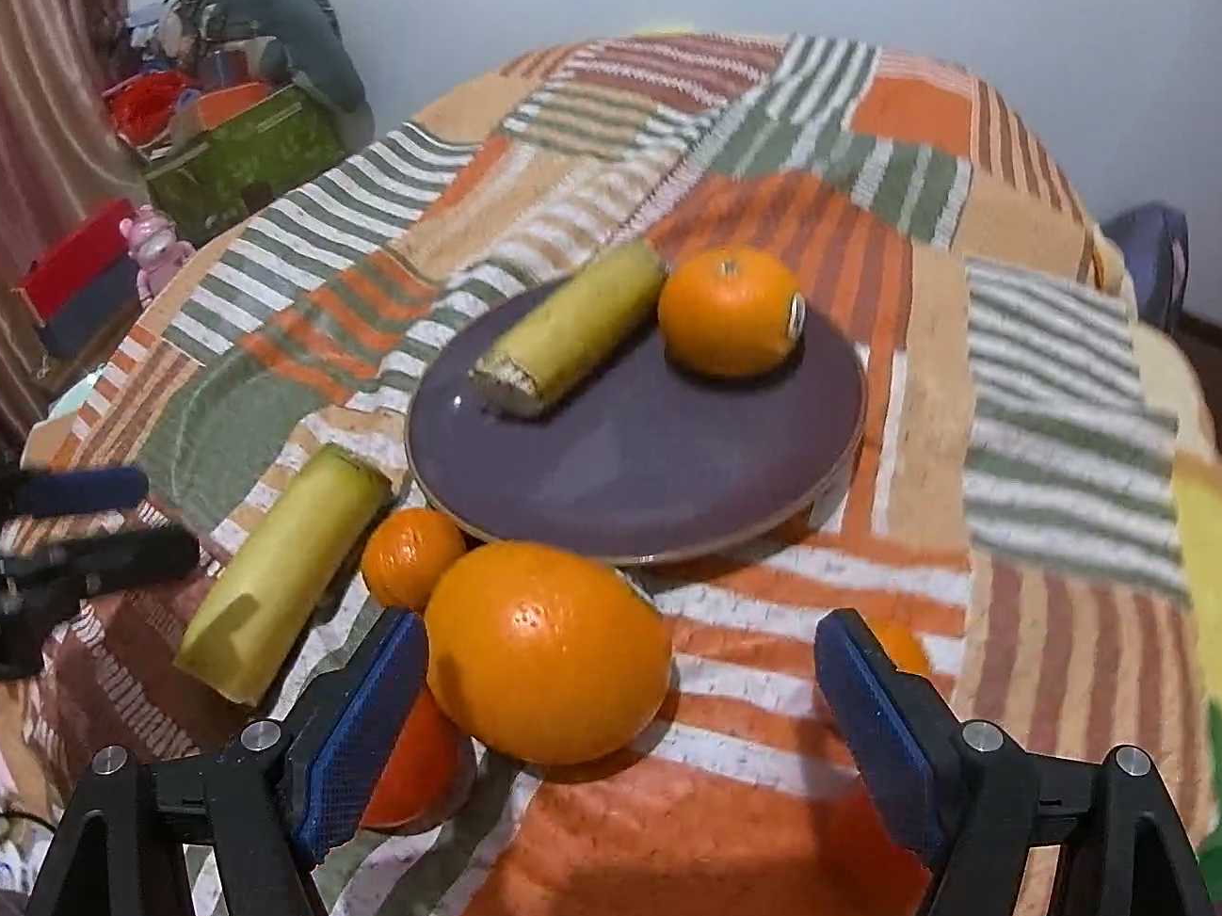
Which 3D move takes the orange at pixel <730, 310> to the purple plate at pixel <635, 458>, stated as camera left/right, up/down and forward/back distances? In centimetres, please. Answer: Left 3.8 cm, down 6.0 cm, forward 0.2 cm
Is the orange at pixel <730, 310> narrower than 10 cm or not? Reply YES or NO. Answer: YES
